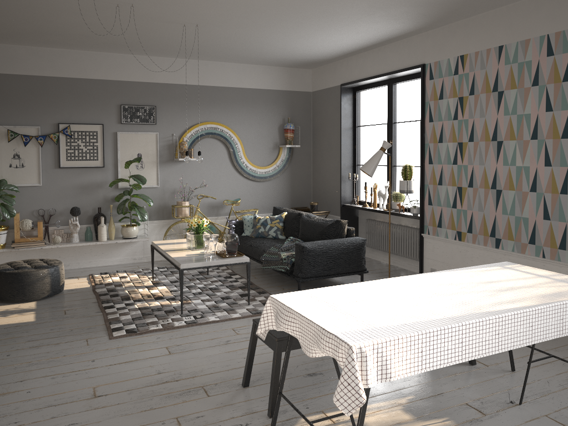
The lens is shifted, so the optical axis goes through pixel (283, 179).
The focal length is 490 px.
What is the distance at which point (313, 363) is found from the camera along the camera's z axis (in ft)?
12.0

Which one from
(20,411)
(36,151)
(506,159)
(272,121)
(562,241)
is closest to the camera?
(20,411)

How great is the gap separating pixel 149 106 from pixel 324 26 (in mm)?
2959

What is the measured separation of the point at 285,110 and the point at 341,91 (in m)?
1.11

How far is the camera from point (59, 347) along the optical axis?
3.98 m

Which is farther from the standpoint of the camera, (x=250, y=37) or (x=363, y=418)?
(x=250, y=37)

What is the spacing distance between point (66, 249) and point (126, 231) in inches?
33.3

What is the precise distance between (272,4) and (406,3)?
1.28 metres

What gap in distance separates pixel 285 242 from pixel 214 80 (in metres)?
2.98

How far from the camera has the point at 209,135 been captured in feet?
24.7

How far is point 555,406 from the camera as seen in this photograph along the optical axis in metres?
3.01

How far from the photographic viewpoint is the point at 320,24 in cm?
544

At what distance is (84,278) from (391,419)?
460 cm

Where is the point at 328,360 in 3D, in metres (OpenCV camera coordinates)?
(0.34, 1.37, 3.71)

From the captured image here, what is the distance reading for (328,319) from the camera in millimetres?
2279

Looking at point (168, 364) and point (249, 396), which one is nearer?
point (249, 396)

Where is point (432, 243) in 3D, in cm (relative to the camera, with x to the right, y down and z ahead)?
(176, 76, 579)

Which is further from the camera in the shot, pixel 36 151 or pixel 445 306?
pixel 36 151

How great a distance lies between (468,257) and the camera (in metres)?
5.30

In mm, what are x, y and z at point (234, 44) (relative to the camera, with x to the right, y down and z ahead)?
(-642, -1763, 6419)

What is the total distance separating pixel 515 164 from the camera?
475cm

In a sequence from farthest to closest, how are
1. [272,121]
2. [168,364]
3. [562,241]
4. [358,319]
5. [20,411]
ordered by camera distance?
[272,121]
[562,241]
[168,364]
[20,411]
[358,319]

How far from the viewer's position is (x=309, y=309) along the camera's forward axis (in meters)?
2.44
